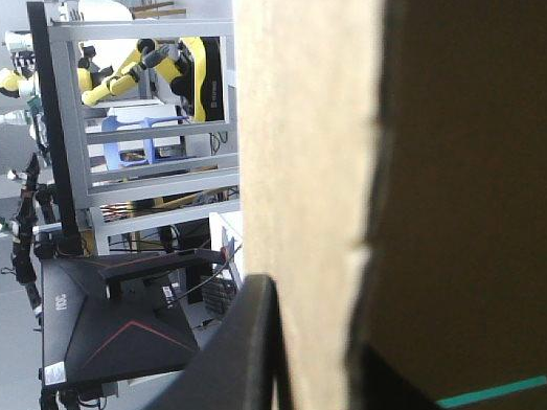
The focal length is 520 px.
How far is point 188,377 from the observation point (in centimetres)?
7.7

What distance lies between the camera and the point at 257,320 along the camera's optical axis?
9.4cm

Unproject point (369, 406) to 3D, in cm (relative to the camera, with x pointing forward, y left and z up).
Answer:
(6.9, -1.2, -2.6)

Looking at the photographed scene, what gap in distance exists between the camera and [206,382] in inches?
2.99

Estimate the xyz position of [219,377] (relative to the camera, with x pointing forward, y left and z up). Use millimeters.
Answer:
(77, 8, -25)

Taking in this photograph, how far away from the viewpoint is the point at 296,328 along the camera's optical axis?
9.2 centimetres

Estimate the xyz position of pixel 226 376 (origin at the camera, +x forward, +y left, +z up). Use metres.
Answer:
(0.077, 0.007, -0.025)

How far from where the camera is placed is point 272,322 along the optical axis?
0.096 meters

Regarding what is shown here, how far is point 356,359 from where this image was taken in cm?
8.1

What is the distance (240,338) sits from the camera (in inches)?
3.47

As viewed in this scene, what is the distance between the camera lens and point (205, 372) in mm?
79

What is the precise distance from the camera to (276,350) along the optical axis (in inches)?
3.90
